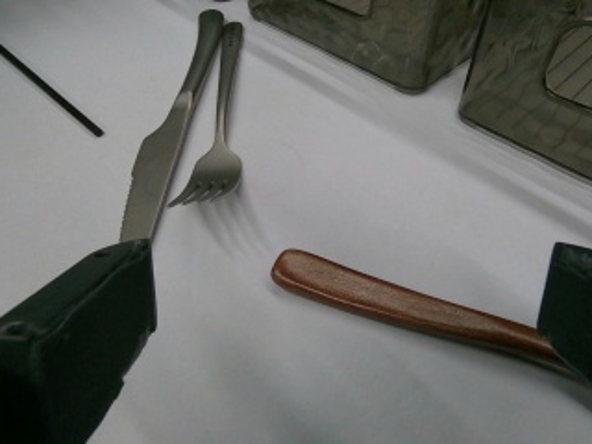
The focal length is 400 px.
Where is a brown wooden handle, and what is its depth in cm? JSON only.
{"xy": [311, 276], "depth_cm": 14.6}
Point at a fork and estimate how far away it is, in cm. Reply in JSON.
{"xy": [213, 180], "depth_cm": 18.2}
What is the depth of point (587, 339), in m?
0.076
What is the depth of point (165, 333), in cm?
14.1
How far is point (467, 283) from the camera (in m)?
0.146
